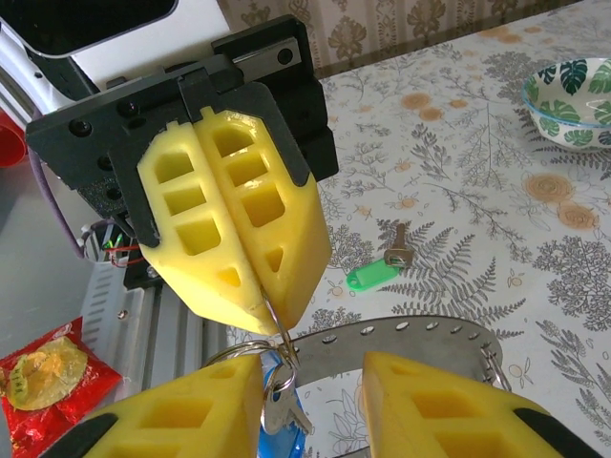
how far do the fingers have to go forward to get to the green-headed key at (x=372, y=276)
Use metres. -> Around 0.208 metres to go.
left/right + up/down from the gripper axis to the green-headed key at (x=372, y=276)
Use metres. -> Shift 0.057 metres to the right and 0.104 metres down.
